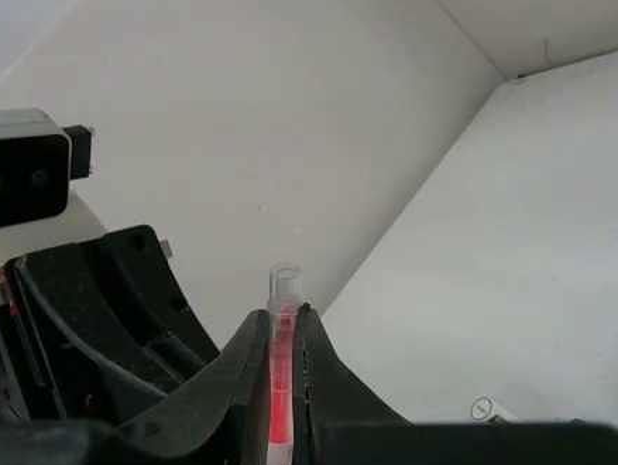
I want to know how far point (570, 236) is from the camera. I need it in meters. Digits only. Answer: 0.552
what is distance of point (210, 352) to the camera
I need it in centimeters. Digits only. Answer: 20.4
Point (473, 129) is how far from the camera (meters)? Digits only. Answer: 0.892
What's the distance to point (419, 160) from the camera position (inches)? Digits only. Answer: 36.5
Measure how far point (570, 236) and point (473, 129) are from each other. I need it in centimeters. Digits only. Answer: 37.9
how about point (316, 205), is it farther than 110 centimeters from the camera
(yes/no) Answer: no
